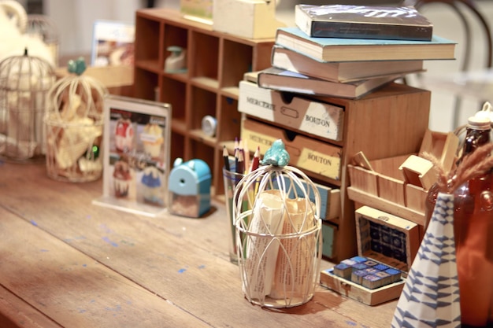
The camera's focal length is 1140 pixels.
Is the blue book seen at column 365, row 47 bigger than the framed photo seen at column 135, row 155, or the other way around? the blue book
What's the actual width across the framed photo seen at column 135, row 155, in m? 0.09m
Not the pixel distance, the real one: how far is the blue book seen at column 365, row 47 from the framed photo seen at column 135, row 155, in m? 0.40m
